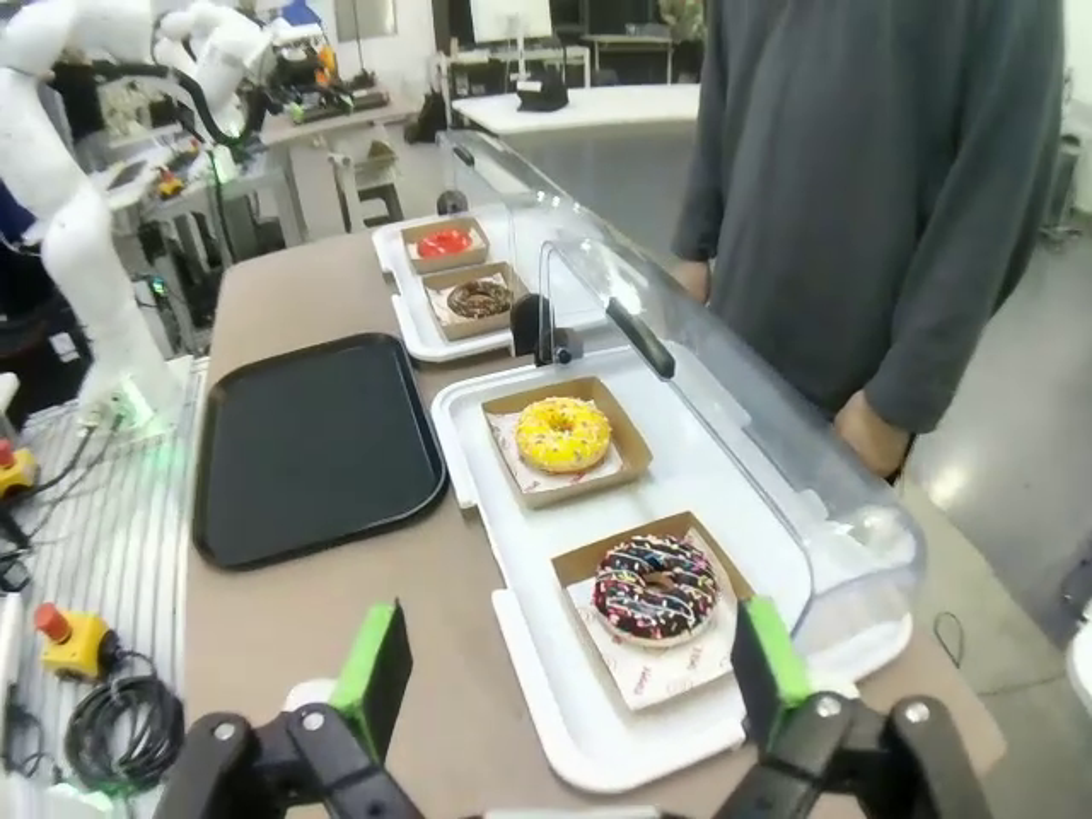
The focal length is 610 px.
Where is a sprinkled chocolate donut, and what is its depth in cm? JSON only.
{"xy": [654, 596], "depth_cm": 43.6}
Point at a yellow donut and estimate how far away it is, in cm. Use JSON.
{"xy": [563, 434], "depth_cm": 57.5}
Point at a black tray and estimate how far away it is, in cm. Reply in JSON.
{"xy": [319, 451], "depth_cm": 63.1}
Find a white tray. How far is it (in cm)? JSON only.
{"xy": [608, 749], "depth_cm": 37.4}
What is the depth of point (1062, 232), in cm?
323.2
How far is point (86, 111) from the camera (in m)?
2.98
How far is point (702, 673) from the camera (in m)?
0.41
